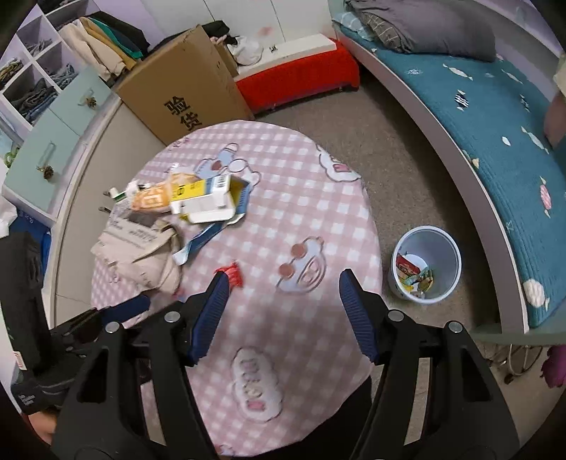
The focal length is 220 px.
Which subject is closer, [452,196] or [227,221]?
[227,221]

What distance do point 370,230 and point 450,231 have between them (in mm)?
865

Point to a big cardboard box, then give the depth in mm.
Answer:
[184,92], 797 mm

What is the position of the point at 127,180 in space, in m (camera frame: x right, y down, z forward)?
(-0.677, -0.163, 0.758)

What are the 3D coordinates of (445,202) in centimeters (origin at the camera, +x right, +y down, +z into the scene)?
(76.3, -7.3, 83.2)

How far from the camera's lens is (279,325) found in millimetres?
207

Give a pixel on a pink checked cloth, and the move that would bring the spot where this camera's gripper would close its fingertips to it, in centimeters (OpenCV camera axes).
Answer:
(301, 191), offset (1.9, -6.8, 13.4)

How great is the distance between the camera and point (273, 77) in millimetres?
1134

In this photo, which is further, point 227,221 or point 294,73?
point 294,73

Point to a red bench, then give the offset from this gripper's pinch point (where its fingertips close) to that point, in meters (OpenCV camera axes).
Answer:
(297, 81), offset (0.082, -0.895, 1.058)

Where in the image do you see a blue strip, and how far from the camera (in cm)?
(198, 244), 26.7 cm

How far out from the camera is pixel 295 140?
0.299 meters

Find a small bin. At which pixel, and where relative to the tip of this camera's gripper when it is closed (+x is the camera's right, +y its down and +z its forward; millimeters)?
(426,265), offset (576, 158, 607)

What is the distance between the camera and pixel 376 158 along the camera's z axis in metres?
1.045

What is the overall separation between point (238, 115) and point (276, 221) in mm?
963

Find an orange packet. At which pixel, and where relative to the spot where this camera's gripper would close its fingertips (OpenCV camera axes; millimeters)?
(152, 198), offset (-205, -66, 164)

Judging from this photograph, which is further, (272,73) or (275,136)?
(272,73)

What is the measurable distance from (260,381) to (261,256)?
146 mm

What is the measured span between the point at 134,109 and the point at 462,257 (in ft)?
5.454

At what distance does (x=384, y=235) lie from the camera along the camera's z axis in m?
0.880

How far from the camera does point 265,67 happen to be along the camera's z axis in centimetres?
110.4

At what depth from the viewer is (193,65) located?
27.21 inches

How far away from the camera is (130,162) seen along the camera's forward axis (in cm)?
78.2
